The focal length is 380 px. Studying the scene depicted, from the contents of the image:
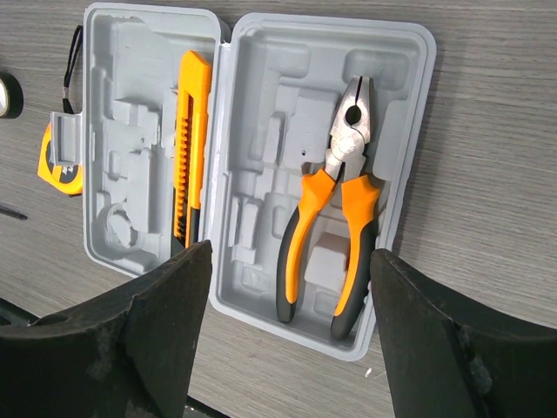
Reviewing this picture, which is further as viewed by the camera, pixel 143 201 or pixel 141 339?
pixel 143 201

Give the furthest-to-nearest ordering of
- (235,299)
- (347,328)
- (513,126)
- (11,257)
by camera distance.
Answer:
(11,257) > (235,299) > (347,328) > (513,126)

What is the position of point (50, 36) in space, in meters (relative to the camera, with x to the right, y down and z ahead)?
(-0.196, -0.149, 0.333)

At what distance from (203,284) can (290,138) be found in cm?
12.4

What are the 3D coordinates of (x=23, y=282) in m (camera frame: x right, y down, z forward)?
(-0.282, 0.081, 0.427)

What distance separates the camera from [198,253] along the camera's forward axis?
0.134 m

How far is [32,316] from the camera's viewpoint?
435 millimetres

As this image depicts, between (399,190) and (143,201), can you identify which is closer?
(399,190)

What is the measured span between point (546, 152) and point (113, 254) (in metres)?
0.324

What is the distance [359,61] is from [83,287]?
0.336 metres

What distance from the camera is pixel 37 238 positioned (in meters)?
0.400

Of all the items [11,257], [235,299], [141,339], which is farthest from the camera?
[11,257]

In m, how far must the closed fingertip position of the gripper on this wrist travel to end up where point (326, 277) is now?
0.097

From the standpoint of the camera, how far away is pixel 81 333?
6.4cm

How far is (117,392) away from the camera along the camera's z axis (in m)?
0.075

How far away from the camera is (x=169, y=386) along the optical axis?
104 mm

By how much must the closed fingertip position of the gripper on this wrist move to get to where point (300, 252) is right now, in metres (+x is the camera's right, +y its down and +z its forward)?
(0.010, 0.010, 0.093)

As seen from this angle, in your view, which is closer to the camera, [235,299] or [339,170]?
[339,170]

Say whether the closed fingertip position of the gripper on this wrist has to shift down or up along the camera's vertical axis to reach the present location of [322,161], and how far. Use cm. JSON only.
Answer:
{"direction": "up", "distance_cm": 4.6}

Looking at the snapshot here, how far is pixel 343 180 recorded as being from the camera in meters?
0.227

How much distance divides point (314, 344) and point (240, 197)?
4.36 inches

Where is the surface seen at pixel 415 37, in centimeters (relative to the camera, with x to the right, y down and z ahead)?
(7.0, -8.7, 18.7)

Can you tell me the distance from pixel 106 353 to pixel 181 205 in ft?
0.703

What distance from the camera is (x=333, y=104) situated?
21.8cm

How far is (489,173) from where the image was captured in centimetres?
20.4

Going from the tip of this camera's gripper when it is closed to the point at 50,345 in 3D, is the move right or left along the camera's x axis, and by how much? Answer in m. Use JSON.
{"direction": "left", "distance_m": 0.037}

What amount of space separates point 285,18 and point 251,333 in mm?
227
